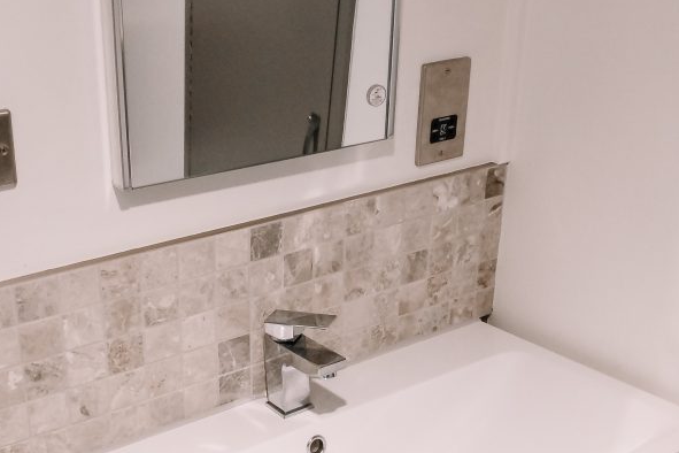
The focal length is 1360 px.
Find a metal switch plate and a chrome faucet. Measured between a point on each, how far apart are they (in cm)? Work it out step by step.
Metal switch plate: pixel (442, 109), depth ~ 181.6 cm
Chrome faucet: pixel (295, 359), depth ~ 167.3 cm
Difference across the image ~ 37.5 cm
Depth difference = 181.6 - 167.3 = 14.3 cm
Straight-line distance = sqrt(difference across the image**2 + depth difference**2) = sqrt(37.5**2 + 14.3**2) = 40.1 cm
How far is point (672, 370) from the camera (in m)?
1.745
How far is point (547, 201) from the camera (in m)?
1.864
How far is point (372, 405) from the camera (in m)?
1.745
